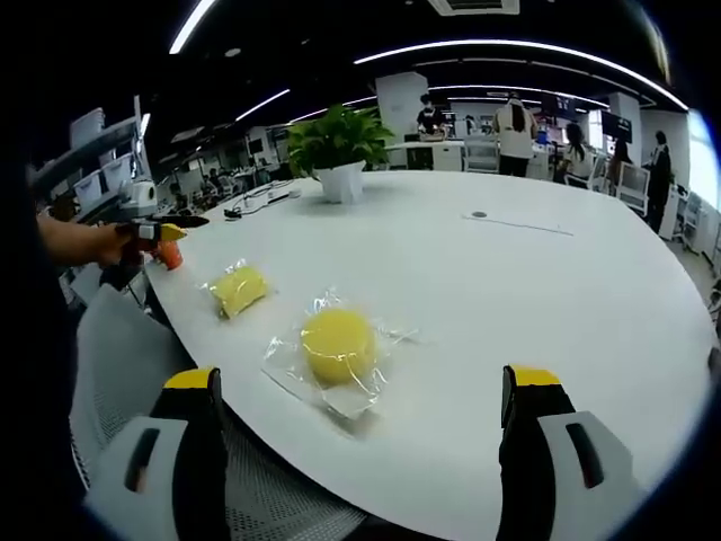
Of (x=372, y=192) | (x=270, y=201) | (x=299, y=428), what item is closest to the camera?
(x=299, y=428)

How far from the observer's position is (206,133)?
14.277 feet

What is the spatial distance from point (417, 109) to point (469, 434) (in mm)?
5661

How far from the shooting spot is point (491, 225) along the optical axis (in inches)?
19.02

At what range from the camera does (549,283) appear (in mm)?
282

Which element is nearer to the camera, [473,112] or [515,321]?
[515,321]

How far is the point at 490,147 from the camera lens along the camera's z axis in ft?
8.61

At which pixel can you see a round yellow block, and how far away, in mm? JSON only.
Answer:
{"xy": [338, 344], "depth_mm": 221}

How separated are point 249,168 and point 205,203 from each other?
1341mm

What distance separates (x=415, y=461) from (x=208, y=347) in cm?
30.9

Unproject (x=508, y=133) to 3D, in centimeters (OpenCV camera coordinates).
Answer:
(162.7, -147.3, 196.0)

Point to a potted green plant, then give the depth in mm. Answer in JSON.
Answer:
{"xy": [338, 147], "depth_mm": 642}

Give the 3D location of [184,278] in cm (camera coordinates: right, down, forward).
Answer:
(-48.3, 3.5, 51.3)

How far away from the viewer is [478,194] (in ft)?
2.30

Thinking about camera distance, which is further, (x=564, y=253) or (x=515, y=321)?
(x=564, y=253)

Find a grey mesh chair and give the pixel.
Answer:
(124, 361)

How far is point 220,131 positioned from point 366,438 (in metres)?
6.71

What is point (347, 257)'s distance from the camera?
45.4cm

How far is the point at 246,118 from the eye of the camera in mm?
4703

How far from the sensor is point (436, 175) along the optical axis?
104.5 centimetres

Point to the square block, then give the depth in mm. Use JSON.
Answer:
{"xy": [239, 290], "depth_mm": 344}
